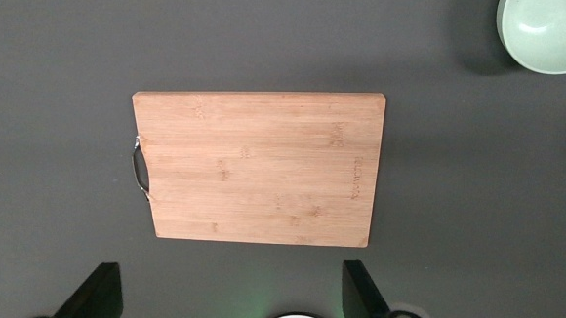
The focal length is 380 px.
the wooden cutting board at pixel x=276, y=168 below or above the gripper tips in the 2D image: above
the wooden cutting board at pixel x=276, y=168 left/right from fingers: 3.8 cm right
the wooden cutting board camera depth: 52.9 cm
